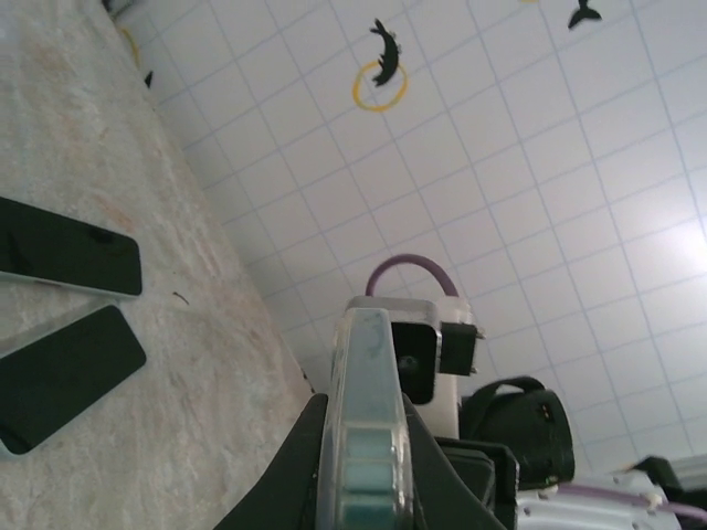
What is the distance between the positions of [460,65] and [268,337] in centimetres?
47.6

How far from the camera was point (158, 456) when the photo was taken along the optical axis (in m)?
0.416

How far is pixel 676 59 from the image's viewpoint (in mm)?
533

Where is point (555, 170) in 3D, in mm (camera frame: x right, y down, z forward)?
(284, -135, 604)

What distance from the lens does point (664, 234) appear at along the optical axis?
60.1 cm

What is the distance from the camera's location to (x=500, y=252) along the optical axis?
25.84 inches

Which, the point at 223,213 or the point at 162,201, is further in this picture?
the point at 223,213

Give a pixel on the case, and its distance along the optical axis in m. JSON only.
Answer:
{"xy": [365, 442], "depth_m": 0.062}

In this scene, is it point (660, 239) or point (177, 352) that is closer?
point (177, 352)

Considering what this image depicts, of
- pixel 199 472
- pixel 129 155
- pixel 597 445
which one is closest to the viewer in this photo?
pixel 199 472

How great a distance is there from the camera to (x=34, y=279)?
14.33 inches

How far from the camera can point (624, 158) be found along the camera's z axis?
0.581 m

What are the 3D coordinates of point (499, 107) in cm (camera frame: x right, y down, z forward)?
(20.3, -21.9, 59.2)

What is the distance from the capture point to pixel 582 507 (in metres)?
0.345

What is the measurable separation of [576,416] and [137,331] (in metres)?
0.682

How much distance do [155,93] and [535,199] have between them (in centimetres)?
60.9

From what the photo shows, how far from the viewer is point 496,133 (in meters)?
0.603

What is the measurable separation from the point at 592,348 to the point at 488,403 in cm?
49.6
